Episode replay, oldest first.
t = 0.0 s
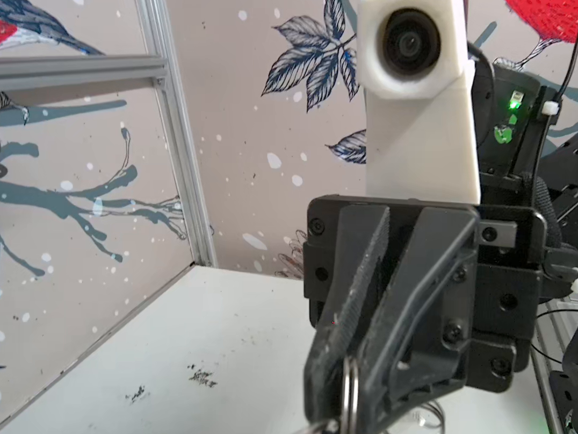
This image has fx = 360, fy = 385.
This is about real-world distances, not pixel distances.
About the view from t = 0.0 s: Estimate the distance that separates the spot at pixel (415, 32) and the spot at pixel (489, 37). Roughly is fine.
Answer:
around 53 centimeters
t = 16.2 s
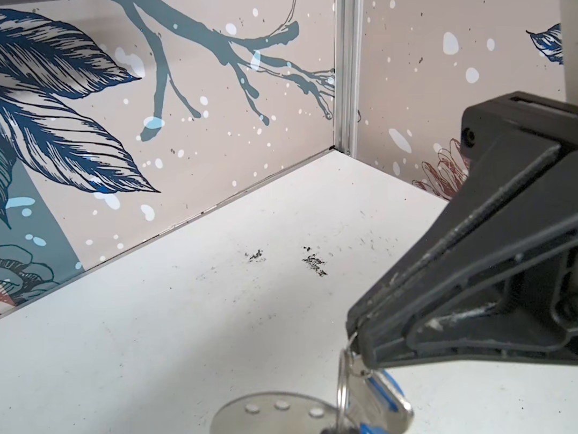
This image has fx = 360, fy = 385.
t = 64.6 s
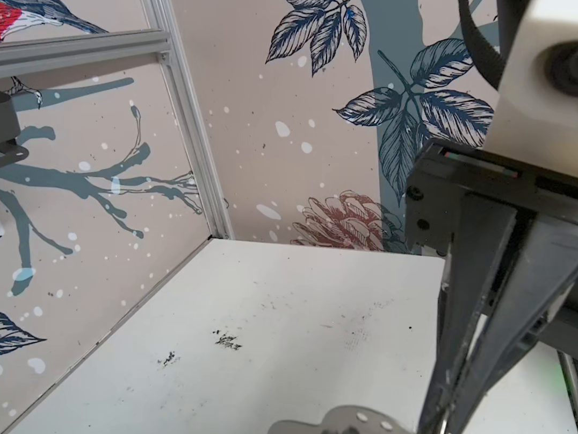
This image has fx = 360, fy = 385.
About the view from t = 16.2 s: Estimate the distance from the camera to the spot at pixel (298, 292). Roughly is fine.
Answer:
around 50 centimeters
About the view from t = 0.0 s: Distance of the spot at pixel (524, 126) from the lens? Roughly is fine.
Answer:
around 18 centimeters
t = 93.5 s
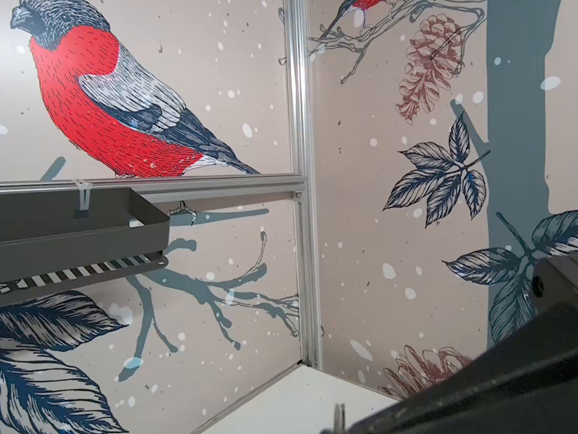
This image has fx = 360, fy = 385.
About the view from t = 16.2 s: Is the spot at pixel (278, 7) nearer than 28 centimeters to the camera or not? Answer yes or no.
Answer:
no
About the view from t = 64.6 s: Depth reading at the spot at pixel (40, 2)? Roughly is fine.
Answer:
around 61 centimeters
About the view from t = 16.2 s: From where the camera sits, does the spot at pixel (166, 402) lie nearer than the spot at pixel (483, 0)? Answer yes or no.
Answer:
yes
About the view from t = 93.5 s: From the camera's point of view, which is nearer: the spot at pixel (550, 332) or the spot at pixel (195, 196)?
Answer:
the spot at pixel (550, 332)
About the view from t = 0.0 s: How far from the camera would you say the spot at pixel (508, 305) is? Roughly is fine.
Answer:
around 14 centimeters
